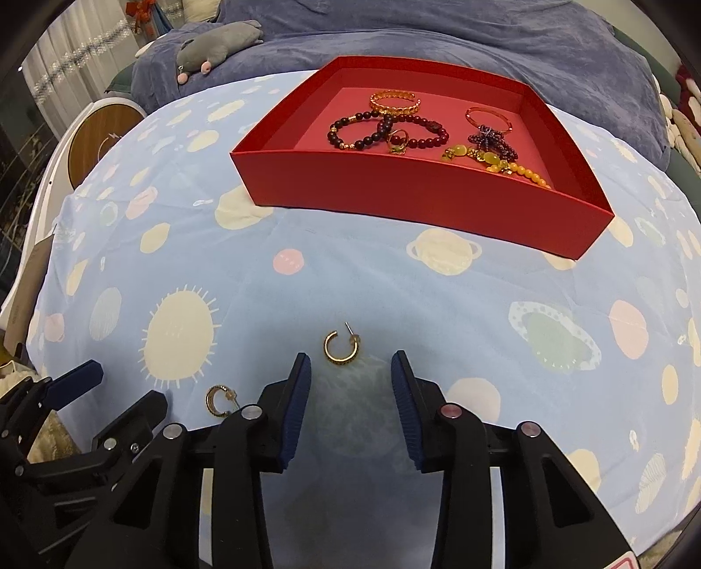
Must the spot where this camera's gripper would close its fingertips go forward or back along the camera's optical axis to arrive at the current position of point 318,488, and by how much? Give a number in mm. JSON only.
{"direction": "back", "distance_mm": 28}

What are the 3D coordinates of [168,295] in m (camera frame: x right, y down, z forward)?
(-0.127, 0.001, 0.156)

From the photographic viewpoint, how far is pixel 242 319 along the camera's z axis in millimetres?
144

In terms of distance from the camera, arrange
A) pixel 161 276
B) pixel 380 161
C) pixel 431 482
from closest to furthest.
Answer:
pixel 431 482 → pixel 380 161 → pixel 161 276

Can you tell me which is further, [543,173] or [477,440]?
[543,173]

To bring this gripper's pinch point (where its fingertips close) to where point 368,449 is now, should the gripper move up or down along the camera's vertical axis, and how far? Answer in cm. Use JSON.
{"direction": "down", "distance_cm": 3.4}

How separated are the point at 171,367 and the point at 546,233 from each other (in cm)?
24.2

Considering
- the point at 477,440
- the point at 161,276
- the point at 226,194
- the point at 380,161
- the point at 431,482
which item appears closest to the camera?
the point at 477,440

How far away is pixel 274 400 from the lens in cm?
8.6

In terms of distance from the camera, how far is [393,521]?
3.57 inches

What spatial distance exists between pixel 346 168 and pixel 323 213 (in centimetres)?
4.2

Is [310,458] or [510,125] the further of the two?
[510,125]

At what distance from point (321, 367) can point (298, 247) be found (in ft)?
0.246

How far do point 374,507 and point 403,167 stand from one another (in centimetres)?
16.5

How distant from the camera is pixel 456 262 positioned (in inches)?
5.82

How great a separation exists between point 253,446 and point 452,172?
0.142 m

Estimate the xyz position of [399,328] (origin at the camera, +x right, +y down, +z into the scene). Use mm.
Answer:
(24, 17, 134)

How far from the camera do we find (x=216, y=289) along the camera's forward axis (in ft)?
0.507

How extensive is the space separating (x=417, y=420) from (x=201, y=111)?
0.493m

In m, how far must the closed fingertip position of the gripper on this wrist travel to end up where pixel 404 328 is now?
0.032

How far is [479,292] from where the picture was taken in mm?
139

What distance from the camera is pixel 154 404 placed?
0.103 meters

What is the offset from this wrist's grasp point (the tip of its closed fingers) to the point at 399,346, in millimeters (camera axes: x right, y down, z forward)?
(22, -11, 1)

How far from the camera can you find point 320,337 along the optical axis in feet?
0.446

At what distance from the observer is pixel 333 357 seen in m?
0.129

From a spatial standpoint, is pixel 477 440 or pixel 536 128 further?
pixel 536 128

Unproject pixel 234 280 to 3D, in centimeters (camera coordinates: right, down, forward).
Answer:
(-7.3, -0.9, 15.6)
